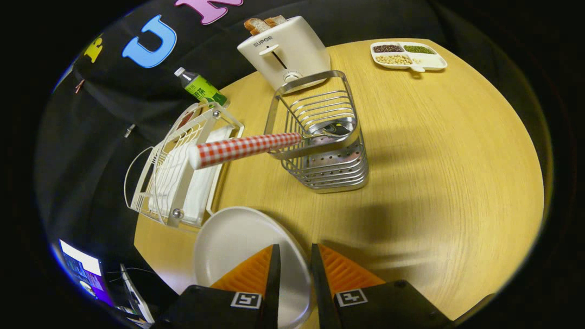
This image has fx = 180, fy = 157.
[INFO] the spot at pixel (x=431, y=150) camera range: 0.159 metres
[INFO] which nearer the spot at pixel (x=379, y=125) or the spot at pixel (x=404, y=204): the spot at pixel (x=404, y=204)
[INFO] depth at the spot at pixel (x=267, y=94): 0.404 metres
[INFO] the spot at pixel (x=373, y=239) distance to camera: 0.146 metres
[INFO] the spot at pixel (x=248, y=132) depth value: 0.348 metres
[INFO] the spot at pixel (x=246, y=74) distance from viewpoint: 0.614 metres
